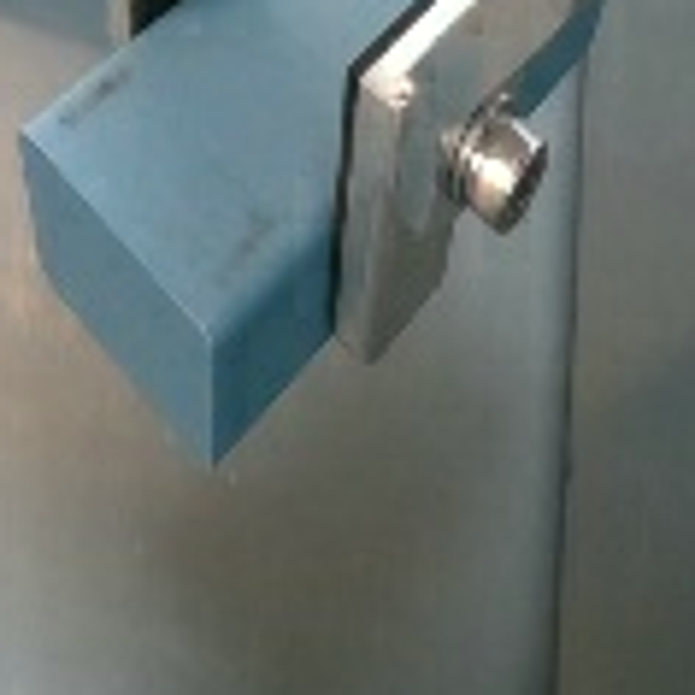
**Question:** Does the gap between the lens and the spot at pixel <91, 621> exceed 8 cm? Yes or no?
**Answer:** yes

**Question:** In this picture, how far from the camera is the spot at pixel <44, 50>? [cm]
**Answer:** about 26 cm

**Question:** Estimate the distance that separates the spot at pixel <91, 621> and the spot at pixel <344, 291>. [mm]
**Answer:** about 89 mm

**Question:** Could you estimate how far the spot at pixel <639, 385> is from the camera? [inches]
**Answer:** about 8 in

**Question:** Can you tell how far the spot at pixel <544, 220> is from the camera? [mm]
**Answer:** about 248 mm

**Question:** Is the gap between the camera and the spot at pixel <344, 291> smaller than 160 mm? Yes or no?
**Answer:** yes

